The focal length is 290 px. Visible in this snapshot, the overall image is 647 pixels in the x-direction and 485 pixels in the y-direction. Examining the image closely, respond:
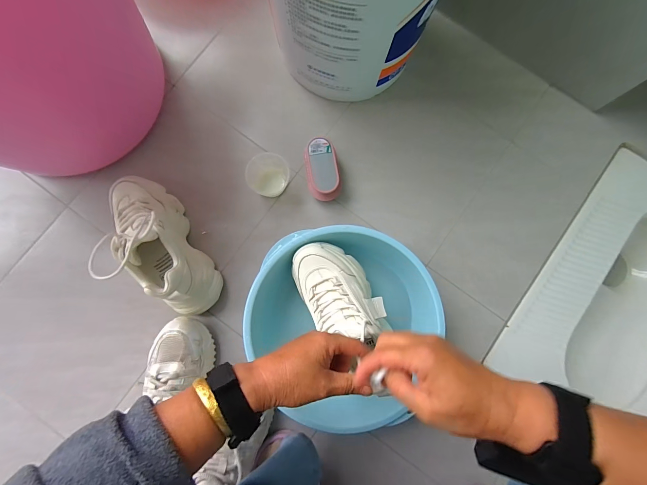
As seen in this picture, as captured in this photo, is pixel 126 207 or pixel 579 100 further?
pixel 579 100

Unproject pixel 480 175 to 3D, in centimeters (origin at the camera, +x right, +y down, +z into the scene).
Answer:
(30.3, -13.0, 56.6)

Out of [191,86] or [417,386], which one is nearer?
[417,386]

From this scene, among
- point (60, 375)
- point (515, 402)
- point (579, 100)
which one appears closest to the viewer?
point (515, 402)

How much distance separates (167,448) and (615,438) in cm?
31.1

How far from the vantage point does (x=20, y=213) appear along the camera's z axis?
53.9cm

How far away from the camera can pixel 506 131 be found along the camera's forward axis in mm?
575

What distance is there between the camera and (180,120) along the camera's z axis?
579 mm

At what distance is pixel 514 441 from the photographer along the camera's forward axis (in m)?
0.216

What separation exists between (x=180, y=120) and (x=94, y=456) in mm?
556

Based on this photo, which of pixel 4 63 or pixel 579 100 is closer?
pixel 4 63

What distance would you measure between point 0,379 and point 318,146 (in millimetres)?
670

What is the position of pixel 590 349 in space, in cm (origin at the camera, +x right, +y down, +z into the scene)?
(60.3, 24.1, 66.2)

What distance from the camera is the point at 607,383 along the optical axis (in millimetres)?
614

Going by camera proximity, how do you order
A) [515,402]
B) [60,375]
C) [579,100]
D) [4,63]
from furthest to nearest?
[579,100] > [60,375] > [4,63] > [515,402]

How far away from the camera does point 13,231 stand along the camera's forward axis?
541 mm

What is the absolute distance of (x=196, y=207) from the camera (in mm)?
546

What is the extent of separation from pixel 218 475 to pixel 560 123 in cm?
83.1

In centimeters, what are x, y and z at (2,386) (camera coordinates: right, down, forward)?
(-53.8, 24.2, 49.2)

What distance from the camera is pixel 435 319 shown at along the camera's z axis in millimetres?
445

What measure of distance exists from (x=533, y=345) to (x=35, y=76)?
0.883 m

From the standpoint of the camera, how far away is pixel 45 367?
498 millimetres

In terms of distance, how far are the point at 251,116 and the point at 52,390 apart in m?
0.597
